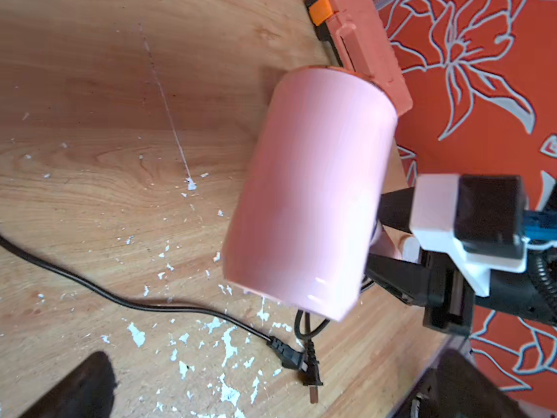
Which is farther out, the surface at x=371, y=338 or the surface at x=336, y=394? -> the surface at x=371, y=338
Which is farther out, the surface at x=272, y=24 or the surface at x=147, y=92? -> the surface at x=272, y=24
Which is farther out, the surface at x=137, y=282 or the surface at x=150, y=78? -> the surface at x=150, y=78
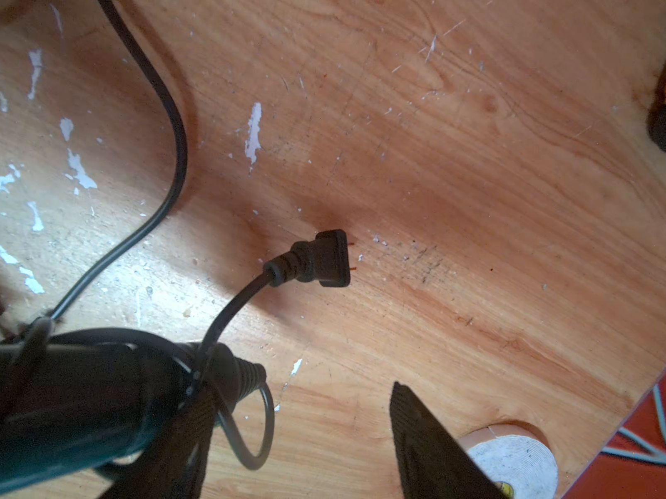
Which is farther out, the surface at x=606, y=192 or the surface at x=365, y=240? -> the surface at x=606, y=192
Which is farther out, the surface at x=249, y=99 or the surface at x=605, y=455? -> the surface at x=605, y=455
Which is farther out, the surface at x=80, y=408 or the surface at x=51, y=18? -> the surface at x=51, y=18
